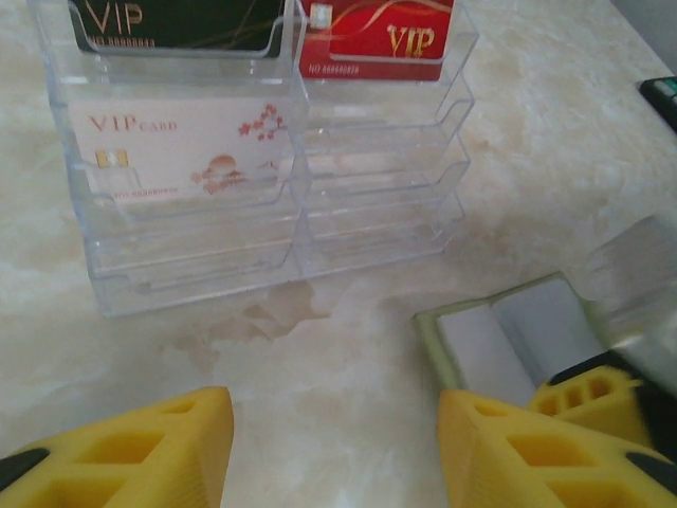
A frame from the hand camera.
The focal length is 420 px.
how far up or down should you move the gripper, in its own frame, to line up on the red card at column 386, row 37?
It's 8.0 cm up.

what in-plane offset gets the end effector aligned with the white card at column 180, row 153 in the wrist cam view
Just 6.8 cm to the left and 3.3 cm up.

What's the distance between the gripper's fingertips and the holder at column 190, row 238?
Around 15.3 cm, I'd say.

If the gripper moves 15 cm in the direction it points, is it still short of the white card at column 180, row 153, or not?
no

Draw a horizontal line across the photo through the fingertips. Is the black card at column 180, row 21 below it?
No.

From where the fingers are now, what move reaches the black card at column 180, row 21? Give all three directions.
You'd move 6.5 cm to the left, 8.5 cm up and 12.8 cm forward.

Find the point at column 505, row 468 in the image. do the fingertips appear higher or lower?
In the image, the fingertips appear higher than the point at column 505, row 468.

